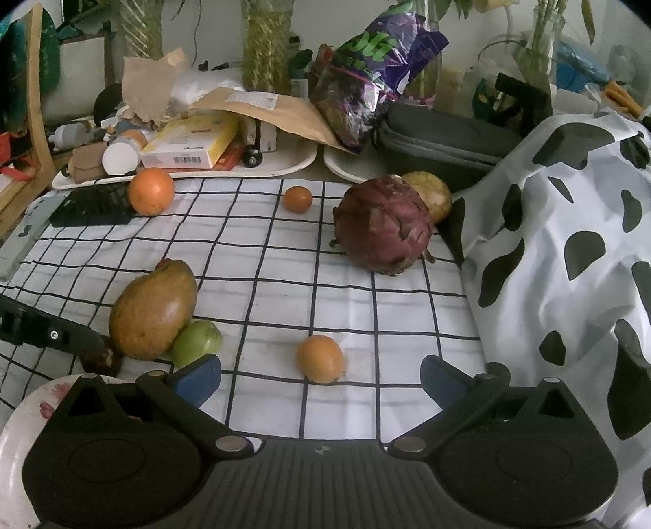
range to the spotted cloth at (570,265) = 18 cm.
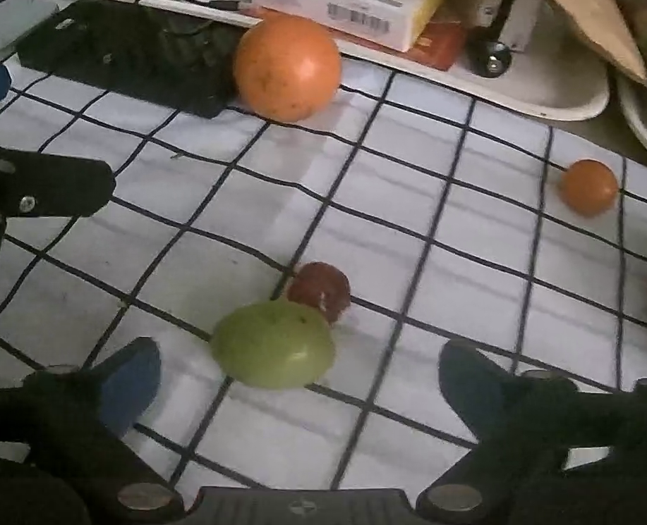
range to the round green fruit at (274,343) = 16 cm.
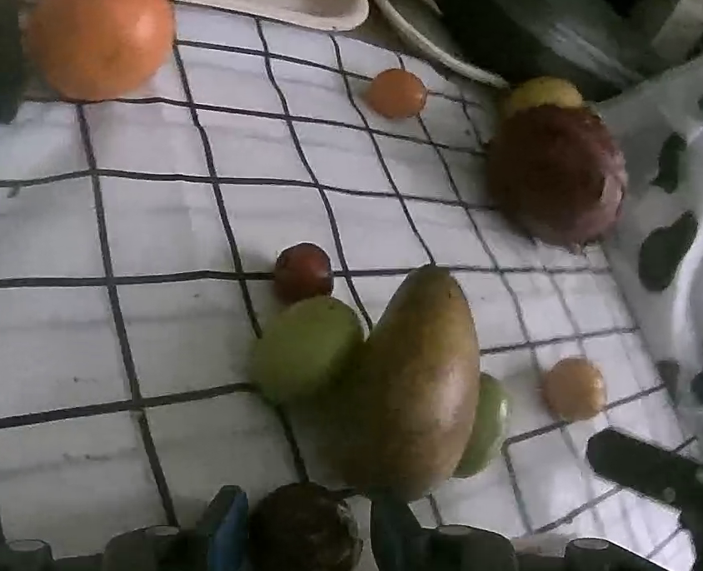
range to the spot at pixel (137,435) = 14 cm.
